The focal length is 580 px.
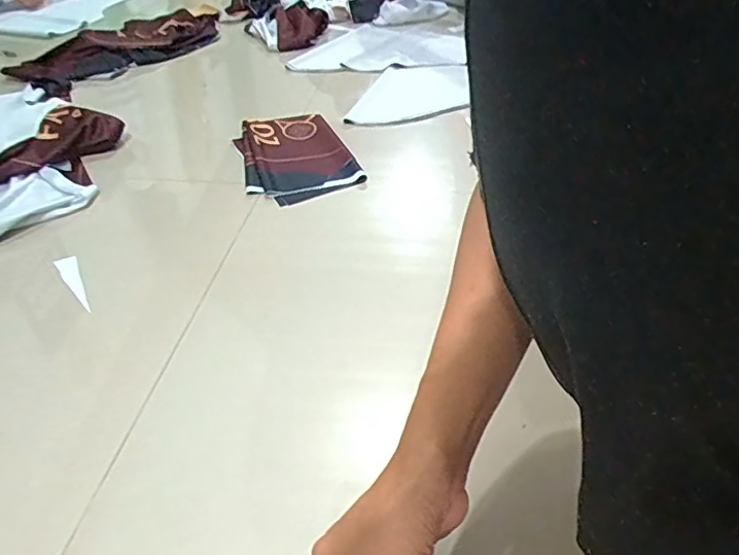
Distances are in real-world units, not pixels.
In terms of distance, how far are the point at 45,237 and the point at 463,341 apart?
0.628 metres

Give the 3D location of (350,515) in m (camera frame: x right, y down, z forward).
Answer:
(-0.012, 0.153, 0.367)

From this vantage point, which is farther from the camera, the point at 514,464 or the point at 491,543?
the point at 514,464

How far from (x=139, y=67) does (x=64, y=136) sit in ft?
1.160

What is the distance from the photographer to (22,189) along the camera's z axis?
0.809 meters

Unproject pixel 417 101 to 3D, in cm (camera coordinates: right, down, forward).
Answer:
(9.6, -34.9, 115.5)

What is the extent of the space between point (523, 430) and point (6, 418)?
75.1 cm

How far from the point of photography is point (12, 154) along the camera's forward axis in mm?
826

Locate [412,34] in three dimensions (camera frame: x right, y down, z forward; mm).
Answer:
(101, -570, 1370)

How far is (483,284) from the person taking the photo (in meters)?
0.395

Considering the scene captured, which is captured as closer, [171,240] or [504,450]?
[504,450]

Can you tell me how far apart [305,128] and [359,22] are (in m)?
0.632

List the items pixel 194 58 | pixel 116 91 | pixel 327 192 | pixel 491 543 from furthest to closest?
pixel 194 58
pixel 116 91
pixel 327 192
pixel 491 543

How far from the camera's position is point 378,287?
0.912m

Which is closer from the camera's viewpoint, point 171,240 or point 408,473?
point 408,473

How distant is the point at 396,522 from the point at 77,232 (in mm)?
648

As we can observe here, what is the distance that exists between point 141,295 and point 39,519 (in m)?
0.384

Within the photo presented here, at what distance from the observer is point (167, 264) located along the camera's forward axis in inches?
35.72

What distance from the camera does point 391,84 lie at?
3.783 ft

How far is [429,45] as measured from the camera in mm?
1306

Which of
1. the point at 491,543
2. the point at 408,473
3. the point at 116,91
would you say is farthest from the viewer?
the point at 116,91

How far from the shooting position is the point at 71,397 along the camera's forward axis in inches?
35.85
